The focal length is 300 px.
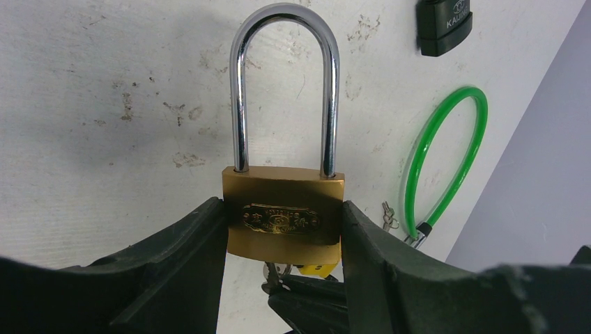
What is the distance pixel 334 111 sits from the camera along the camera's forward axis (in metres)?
0.133

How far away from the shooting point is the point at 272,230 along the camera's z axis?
0.456 feet

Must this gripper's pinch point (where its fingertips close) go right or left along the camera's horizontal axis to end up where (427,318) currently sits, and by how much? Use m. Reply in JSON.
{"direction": "right", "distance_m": 0.029}

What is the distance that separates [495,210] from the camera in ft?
2.138

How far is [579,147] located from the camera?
557 millimetres

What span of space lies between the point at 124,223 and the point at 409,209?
33.8cm

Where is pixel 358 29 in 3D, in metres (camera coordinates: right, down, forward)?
(0.052, -0.113, 0.240)

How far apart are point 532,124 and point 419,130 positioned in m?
0.418

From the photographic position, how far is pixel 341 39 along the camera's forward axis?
9.22 inches

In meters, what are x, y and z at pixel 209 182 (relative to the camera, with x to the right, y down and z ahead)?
(-0.061, 0.009, 0.218)

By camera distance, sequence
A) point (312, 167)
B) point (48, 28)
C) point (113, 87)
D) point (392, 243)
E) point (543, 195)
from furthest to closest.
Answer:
point (543, 195), point (312, 167), point (113, 87), point (48, 28), point (392, 243)

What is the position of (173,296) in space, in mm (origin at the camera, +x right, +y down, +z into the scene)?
(-32, 33, 78)

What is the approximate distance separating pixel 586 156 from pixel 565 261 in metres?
0.199

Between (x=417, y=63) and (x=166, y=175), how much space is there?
0.264 m

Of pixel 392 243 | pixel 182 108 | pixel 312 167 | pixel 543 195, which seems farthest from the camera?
pixel 543 195

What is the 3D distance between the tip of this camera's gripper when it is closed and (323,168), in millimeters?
29

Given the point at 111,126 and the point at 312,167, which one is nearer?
the point at 111,126

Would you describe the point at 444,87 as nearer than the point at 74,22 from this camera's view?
No

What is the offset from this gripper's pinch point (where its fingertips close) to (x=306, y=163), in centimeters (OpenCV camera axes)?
(1.6, -2.3, 12.1)

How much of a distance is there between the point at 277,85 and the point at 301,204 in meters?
0.113

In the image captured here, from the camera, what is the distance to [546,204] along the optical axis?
588 mm

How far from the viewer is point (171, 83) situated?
0.568 feet

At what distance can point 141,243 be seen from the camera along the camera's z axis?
3.52 inches

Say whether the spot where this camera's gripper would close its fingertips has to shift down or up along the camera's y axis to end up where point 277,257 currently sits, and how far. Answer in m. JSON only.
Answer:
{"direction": "down", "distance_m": 0.025}

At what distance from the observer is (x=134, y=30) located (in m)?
0.152

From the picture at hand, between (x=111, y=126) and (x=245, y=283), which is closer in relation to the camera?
(x=111, y=126)

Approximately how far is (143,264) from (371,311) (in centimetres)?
5.9
